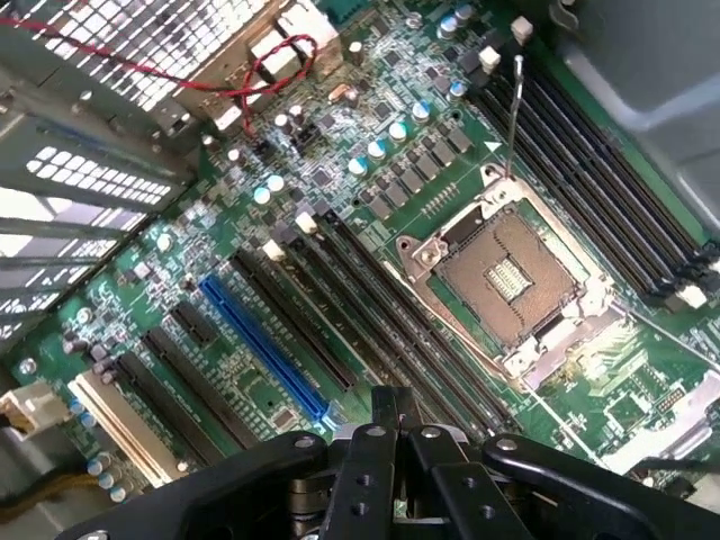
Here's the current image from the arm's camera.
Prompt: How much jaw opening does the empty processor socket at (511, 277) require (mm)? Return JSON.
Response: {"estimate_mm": 57}

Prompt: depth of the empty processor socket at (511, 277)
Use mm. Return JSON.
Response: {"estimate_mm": 224}

